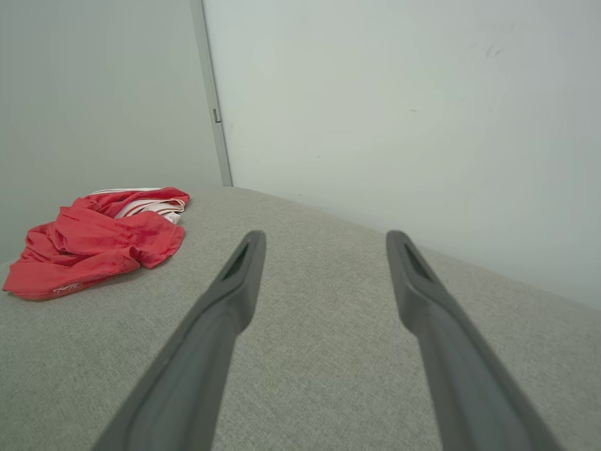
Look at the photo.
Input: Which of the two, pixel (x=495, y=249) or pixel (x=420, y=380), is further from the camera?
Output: pixel (x=495, y=249)
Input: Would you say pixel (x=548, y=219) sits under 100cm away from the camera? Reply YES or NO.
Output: YES
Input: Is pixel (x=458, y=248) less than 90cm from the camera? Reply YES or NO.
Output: YES
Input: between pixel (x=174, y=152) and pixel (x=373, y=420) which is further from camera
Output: pixel (x=174, y=152)
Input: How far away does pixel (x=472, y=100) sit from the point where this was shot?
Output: 44.4cm
